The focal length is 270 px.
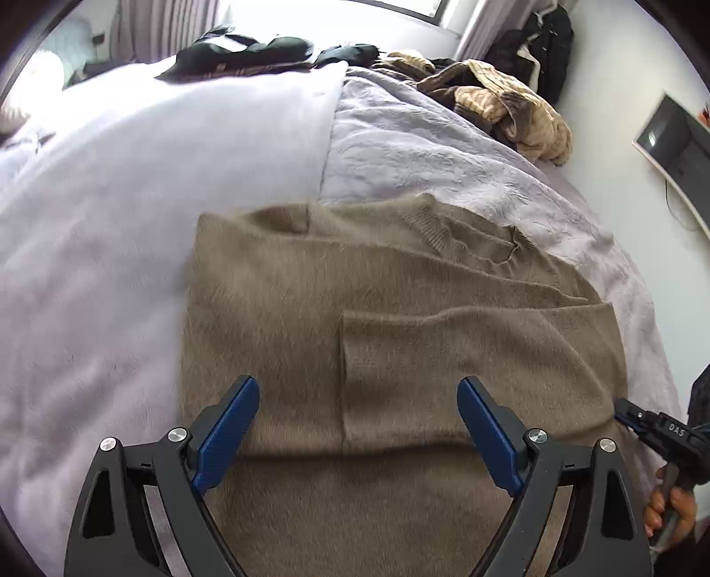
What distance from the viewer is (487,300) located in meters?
0.21

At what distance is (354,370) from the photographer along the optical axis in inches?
5.77

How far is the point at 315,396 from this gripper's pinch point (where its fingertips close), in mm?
25

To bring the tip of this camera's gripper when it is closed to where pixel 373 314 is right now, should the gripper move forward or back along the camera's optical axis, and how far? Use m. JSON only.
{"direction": "forward", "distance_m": 0.038}

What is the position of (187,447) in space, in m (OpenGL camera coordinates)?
(-0.052, -0.044, -0.064)

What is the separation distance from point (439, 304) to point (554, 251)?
0.24m

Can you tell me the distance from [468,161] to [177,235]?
36.4cm

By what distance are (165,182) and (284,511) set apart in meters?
0.26

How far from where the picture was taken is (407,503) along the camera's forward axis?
0.376 feet

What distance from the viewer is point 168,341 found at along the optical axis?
0.430 feet

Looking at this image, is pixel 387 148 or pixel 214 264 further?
pixel 387 148

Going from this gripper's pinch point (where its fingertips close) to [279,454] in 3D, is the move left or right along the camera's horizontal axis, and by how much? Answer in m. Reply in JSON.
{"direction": "left", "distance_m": 0.037}

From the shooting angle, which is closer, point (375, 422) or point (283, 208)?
point (375, 422)

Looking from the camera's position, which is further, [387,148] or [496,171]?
[496,171]

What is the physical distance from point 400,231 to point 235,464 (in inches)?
7.68

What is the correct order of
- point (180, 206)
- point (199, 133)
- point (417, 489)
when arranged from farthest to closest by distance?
point (199, 133) → point (180, 206) → point (417, 489)

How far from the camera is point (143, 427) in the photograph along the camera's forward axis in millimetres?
98

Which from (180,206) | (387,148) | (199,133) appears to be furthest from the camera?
(387,148)

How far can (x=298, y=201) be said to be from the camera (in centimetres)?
22.0

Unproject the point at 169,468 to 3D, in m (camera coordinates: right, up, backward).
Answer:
(-0.052, -0.045, -0.052)

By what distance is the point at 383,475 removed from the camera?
12.2 centimetres

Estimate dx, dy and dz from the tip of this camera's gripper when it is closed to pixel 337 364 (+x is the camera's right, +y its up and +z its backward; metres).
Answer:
(-0.011, 0.002, -0.016)

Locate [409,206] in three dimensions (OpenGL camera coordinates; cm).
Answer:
(4.5, 8.4, -22.6)

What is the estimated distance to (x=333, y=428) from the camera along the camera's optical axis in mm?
128

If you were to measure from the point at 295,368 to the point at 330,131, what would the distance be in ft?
1.00

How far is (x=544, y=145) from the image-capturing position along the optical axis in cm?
46.0

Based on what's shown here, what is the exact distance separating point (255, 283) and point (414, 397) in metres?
0.11
